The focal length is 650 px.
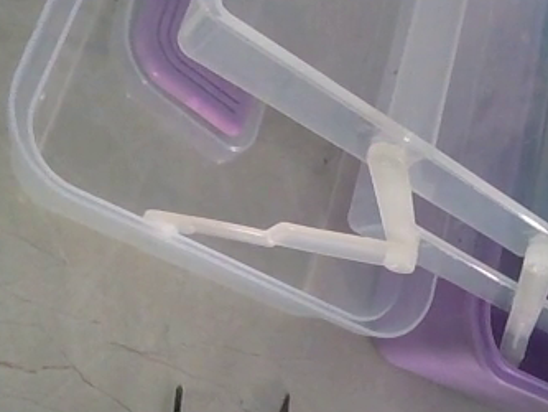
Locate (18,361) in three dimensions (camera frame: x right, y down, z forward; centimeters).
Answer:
(-8.4, 5.1, 20.9)

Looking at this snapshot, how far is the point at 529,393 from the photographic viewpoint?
0.222 meters

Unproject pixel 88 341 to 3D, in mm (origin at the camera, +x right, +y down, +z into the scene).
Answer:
(-65, 48, 223)

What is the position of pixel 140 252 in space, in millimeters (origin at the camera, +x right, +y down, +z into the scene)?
(-49, 18, 240)

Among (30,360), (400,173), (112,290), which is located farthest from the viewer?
(112,290)

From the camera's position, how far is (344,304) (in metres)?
0.284

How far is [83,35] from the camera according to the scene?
0.804 feet

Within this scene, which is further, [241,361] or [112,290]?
[241,361]

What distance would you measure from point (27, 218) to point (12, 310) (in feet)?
0.104

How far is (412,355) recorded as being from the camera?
10.01 inches

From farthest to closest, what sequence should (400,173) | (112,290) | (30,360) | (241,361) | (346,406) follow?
(346,406), (241,361), (112,290), (30,360), (400,173)

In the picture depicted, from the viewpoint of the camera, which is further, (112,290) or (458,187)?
(112,290)

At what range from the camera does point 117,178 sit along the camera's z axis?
0.241m

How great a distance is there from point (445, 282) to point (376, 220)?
0.062 metres

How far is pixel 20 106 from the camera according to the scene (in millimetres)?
228

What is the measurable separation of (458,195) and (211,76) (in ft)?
0.441

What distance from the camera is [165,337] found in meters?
0.239

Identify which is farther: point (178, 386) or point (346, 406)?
point (346, 406)

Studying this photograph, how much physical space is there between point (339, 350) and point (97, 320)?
0.356ft

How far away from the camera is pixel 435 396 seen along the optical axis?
305 mm

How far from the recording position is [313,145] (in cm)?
29.4

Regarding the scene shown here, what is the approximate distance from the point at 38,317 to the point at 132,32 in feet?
0.371

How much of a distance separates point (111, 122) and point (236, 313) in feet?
0.285
